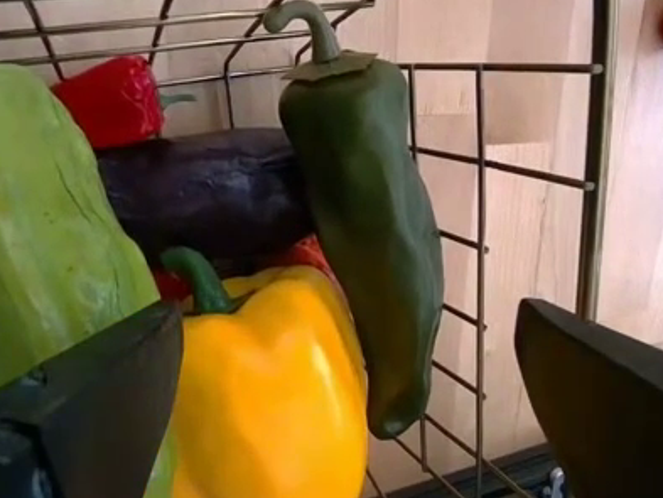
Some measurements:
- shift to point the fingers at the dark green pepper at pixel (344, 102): Left 0.1 cm / up 3.7 cm.
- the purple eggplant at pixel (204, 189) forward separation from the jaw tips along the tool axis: 7.4 cm.
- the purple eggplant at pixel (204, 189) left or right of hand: Left.
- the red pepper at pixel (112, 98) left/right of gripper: Left.
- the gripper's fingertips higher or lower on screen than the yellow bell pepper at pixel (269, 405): Higher.
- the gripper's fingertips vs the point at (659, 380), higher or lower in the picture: Higher.
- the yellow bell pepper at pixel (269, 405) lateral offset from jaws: Left 2.0 cm.
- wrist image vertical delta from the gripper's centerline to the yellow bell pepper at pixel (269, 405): Down 3.6 cm.
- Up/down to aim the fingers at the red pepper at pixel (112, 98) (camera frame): Up.
